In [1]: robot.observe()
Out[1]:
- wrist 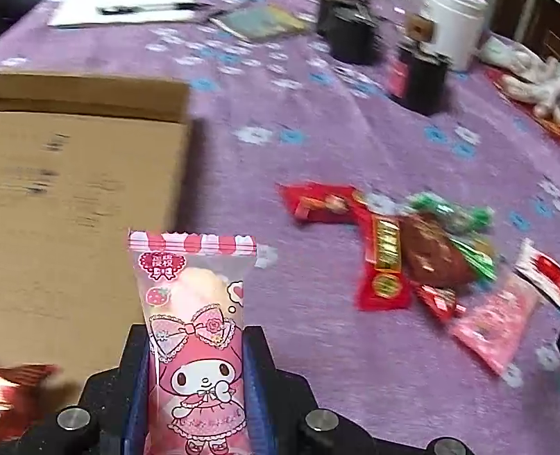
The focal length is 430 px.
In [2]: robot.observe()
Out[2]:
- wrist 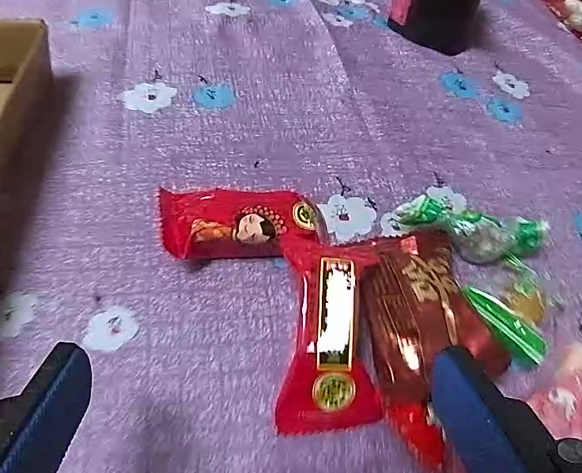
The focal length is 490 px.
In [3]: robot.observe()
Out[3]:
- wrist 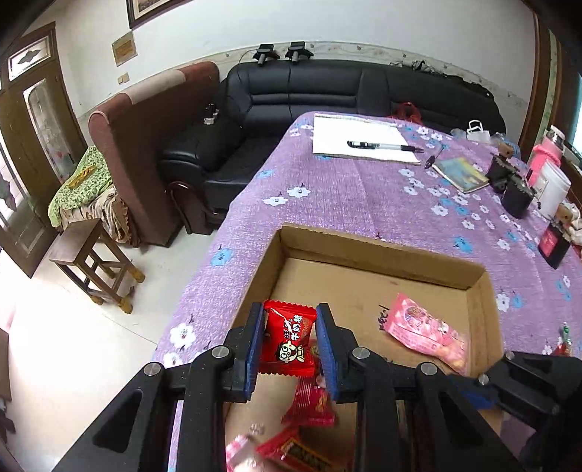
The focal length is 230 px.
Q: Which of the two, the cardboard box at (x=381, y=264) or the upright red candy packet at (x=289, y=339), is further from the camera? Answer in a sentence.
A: The cardboard box is deeper.
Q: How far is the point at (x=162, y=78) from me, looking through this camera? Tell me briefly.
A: Maybe 84.8 cm.
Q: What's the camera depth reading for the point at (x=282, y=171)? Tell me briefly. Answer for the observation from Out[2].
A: 21.3 cm or so.
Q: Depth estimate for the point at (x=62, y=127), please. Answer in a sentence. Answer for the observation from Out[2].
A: I'd estimate 20.7 cm.
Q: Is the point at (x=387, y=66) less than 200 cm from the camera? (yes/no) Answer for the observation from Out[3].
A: Yes.
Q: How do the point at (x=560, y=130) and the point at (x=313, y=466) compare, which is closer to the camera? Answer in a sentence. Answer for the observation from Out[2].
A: The nearer one is the point at (x=313, y=466).
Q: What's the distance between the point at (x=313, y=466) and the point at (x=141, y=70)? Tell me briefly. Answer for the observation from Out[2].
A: Looks like 20.5 cm.
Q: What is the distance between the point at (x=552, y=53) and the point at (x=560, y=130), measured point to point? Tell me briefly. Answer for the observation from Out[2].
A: Straight line: 7.7 cm.
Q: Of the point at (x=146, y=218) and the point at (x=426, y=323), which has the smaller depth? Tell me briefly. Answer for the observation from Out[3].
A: Going with the point at (x=426, y=323).
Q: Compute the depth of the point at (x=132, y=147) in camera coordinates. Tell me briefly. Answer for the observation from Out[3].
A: Roughly 80.9 cm.
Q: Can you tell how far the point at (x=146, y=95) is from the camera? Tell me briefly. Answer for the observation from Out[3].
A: Roughly 76.7 cm from the viewpoint.
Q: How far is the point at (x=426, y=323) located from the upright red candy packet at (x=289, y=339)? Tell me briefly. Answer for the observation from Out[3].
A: Roughly 11.1 cm.
